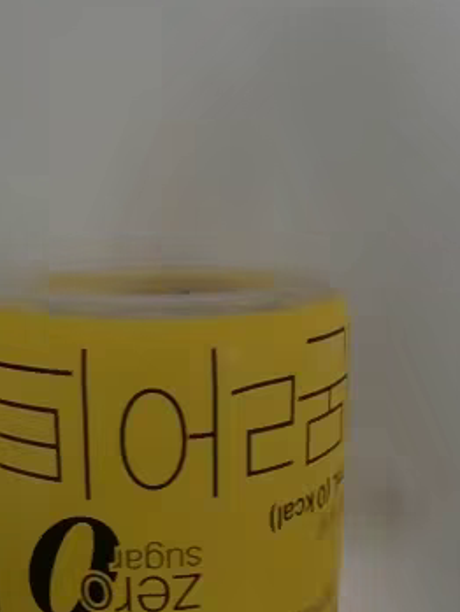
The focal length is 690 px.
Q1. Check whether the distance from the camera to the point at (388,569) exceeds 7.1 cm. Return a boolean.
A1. true

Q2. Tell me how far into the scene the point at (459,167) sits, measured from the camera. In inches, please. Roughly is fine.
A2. 6 in, roughly.

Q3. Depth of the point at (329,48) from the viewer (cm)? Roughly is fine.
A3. 14 cm or so.

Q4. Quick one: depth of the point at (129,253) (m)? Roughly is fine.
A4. Estimated at 0.15 m.

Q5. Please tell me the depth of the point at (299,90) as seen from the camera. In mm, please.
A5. About 140 mm from the camera.

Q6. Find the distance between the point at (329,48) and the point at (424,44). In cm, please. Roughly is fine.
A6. 2 cm

